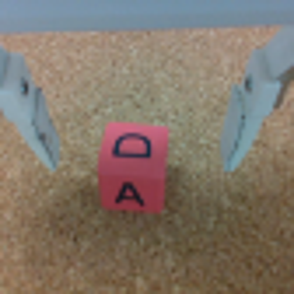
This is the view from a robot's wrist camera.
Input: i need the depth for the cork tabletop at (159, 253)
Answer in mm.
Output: about 194 millimeters
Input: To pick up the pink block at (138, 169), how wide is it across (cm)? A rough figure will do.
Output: about 3 centimeters
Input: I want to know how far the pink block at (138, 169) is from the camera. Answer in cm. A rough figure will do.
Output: about 18 centimeters
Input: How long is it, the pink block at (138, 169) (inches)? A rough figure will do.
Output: about 2 inches
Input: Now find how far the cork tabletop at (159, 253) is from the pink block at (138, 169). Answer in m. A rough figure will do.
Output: about 0.05 meters
